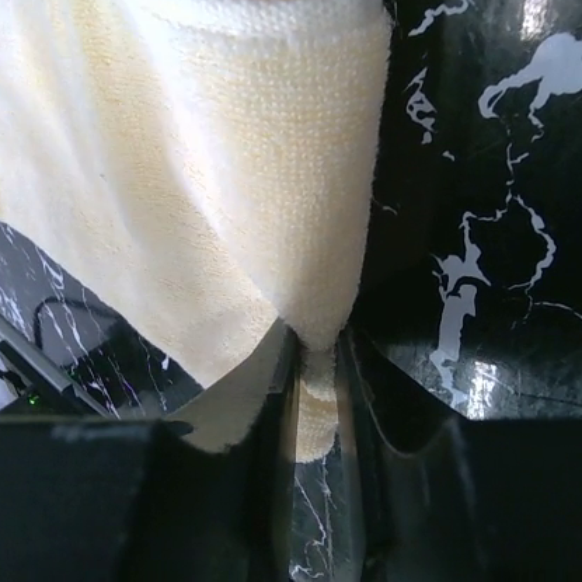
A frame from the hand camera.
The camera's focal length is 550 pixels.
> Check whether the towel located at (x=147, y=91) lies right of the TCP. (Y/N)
N
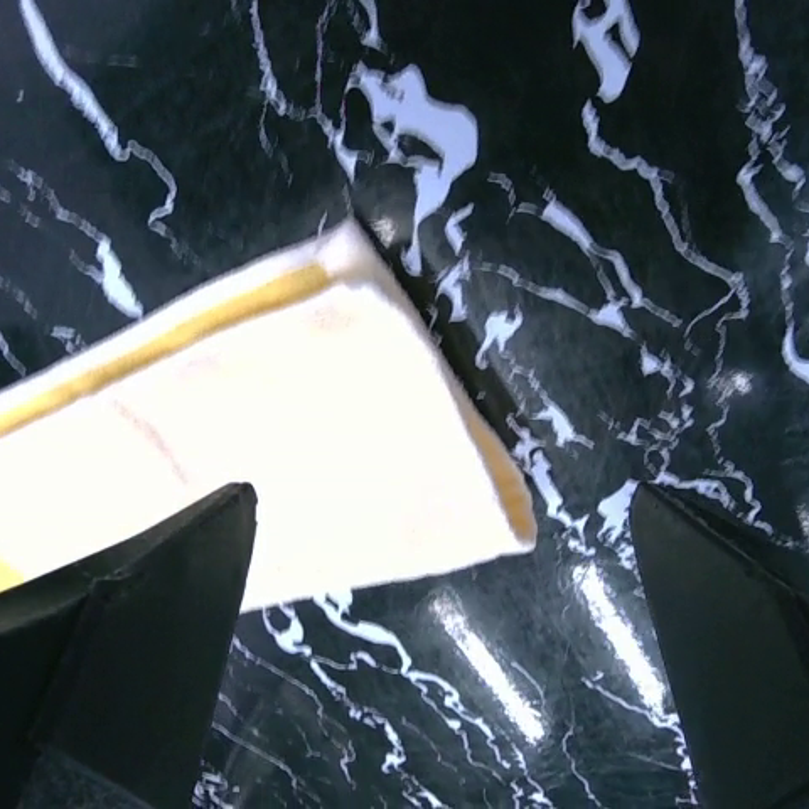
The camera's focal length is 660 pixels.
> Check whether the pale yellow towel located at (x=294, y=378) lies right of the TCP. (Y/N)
N
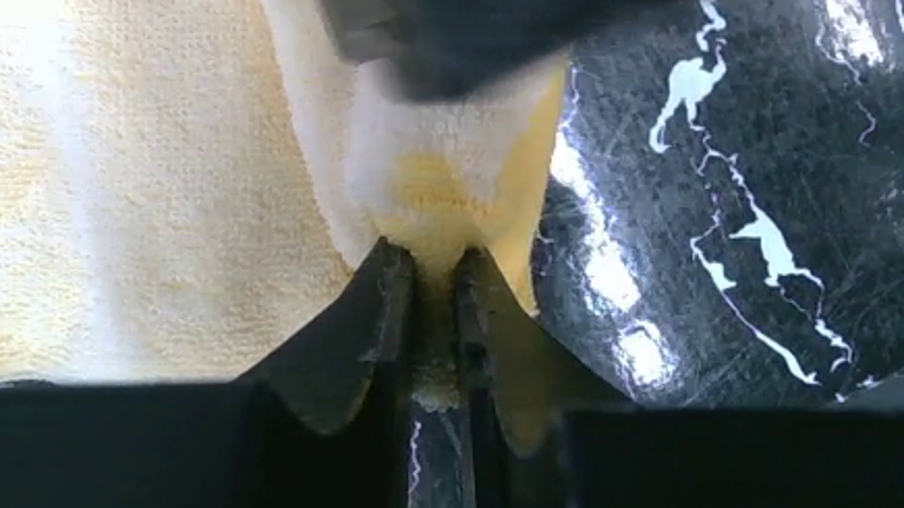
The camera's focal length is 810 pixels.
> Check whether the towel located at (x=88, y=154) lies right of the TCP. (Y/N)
N
